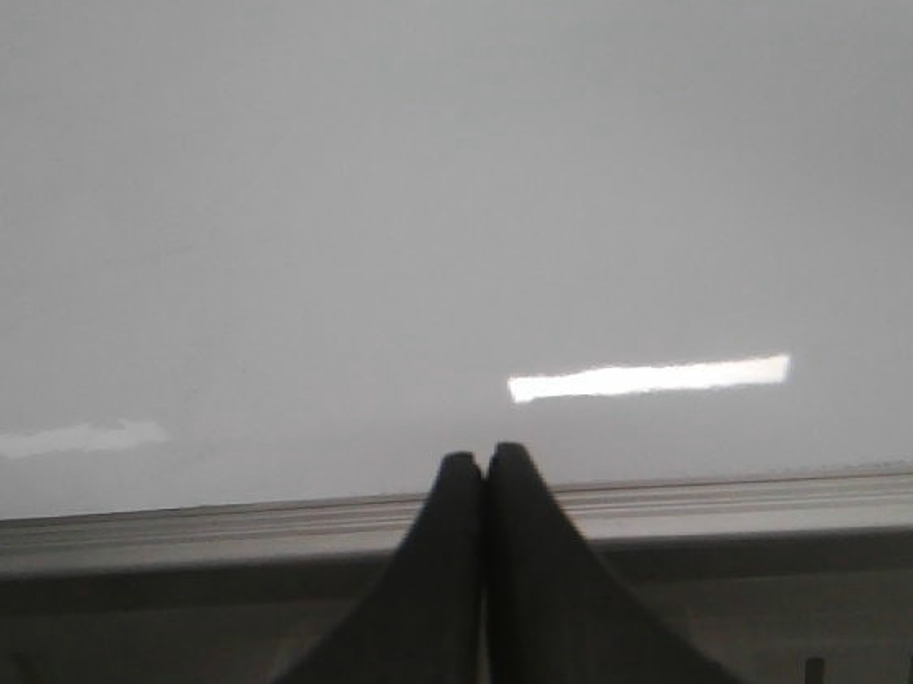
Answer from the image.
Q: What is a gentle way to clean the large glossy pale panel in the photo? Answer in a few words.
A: Wipe lightly with a soft cloth.
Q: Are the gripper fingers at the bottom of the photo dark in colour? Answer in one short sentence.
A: Yes, the gripper fingers are dark.
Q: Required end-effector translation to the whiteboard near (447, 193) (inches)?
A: 0.5 left / 0.2 up / 6.9 forward
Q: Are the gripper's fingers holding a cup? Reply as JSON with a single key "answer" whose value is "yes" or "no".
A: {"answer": "no"}
